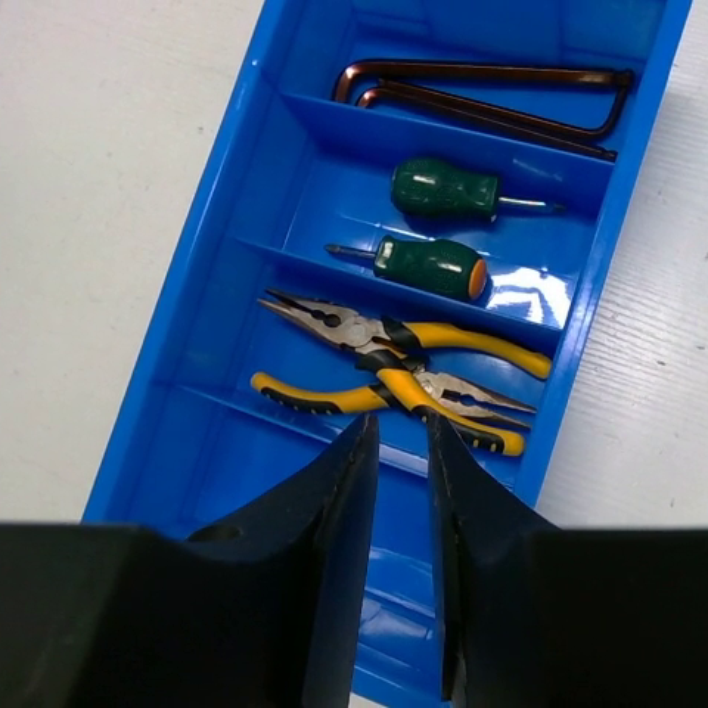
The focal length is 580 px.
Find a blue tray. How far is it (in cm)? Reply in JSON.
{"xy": [297, 176], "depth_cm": 34.6}
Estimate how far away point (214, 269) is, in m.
0.302
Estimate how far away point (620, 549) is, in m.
0.034
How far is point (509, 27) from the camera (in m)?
0.315
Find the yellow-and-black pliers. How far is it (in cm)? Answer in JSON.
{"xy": [382, 342], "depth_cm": 31.3}
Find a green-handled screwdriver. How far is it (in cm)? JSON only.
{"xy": [441, 266], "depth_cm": 30.2}
